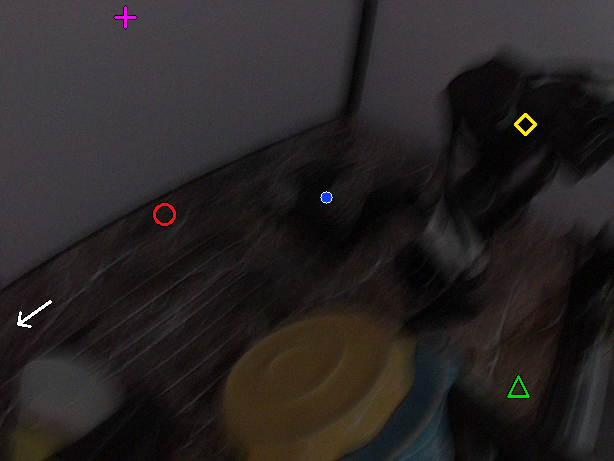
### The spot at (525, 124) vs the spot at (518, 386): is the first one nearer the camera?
Yes

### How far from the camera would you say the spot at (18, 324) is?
35.1 cm

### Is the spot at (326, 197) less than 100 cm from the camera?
Yes

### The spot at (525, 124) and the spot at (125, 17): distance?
51.7 cm

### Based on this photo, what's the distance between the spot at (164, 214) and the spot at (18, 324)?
31.2 cm

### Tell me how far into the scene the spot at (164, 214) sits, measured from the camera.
54.1 cm

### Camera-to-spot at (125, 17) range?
37.1 cm

